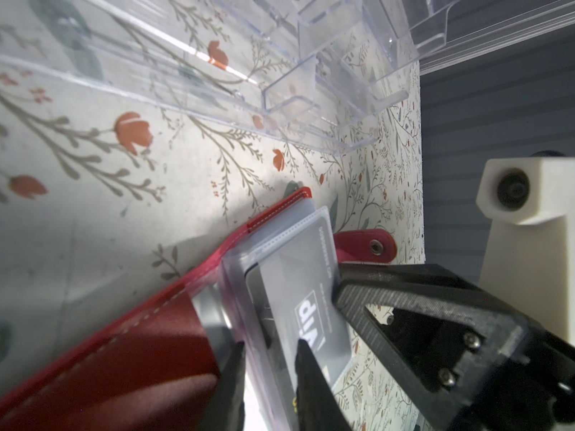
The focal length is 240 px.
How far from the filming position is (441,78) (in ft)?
2.083

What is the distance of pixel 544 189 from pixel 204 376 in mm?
159

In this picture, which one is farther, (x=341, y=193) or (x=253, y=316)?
(x=341, y=193)

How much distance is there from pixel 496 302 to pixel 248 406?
119mm

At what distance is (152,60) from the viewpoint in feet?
0.259

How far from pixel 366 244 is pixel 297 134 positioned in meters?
0.077

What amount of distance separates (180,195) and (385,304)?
0.341ft

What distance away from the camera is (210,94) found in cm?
9.8

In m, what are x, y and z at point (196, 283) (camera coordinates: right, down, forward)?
(-0.032, 0.023, 0.084)

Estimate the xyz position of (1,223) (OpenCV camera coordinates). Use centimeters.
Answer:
(-6.6, 0.2, 5.0)

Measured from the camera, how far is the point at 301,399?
7.9cm

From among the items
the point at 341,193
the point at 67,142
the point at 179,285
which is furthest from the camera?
the point at 341,193

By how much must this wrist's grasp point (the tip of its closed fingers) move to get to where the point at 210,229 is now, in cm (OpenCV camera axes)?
(-2.5, -4.5, 0.3)

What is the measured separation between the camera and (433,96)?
0.643 m

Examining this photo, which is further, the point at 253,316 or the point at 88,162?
the point at 253,316

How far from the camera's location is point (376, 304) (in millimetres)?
121

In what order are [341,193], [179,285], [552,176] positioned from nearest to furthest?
1. [179,285]
2. [552,176]
3. [341,193]

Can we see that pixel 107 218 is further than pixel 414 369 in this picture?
No

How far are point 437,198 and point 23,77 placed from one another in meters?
0.723

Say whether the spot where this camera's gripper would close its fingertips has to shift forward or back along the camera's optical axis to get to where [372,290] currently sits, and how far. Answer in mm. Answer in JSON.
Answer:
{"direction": "forward", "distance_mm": 26}

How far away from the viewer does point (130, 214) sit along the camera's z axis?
73 millimetres

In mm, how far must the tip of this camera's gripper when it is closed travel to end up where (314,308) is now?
29

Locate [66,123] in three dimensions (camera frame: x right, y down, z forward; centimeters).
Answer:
(-5.9, -2.3, 6.0)

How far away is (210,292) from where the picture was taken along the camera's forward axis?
0.282 feet

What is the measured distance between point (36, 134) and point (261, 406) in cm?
12.3

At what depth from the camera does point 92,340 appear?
0.061 m

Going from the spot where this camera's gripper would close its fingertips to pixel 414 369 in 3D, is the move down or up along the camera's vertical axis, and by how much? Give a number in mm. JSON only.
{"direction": "down", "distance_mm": 21}
